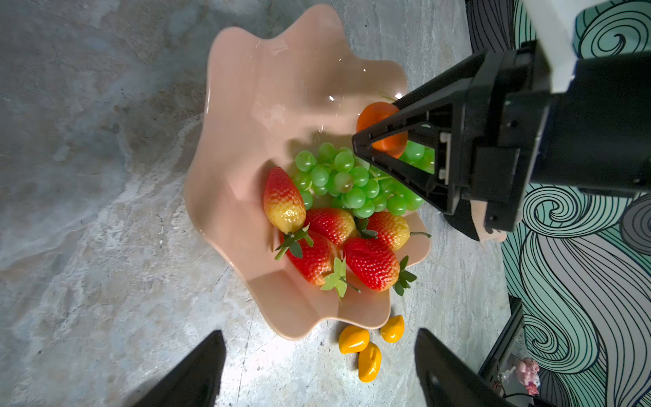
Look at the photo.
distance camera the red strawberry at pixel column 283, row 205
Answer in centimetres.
The camera is 18 centimetres from the red strawberry at pixel column 283, row 205.
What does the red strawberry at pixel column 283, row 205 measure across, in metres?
Somewhere near 0.03 metres.
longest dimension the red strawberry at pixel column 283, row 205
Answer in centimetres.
I make the red strawberry at pixel column 283, row 205 about 5 centimetres.
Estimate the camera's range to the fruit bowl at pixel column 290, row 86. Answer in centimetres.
Close to 21 centimetres.
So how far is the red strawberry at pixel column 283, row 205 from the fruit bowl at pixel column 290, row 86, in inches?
About 4 inches apart.
